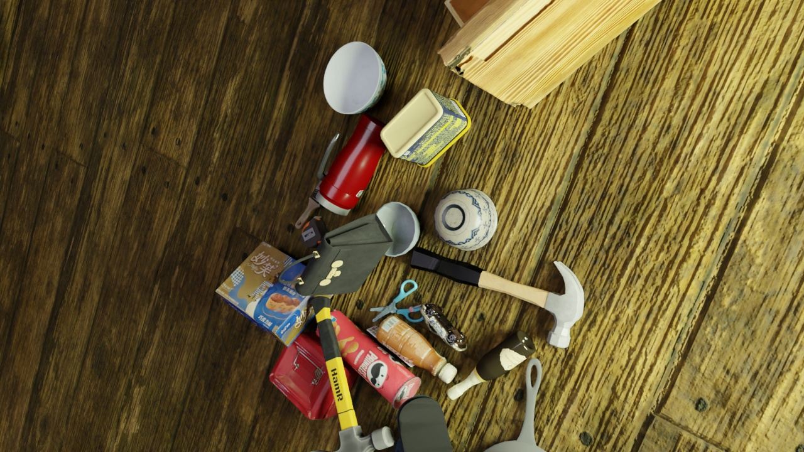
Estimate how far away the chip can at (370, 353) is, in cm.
113.9
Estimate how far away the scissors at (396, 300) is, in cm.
114.1
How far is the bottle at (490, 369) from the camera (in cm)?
100.3
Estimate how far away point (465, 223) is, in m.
1.009
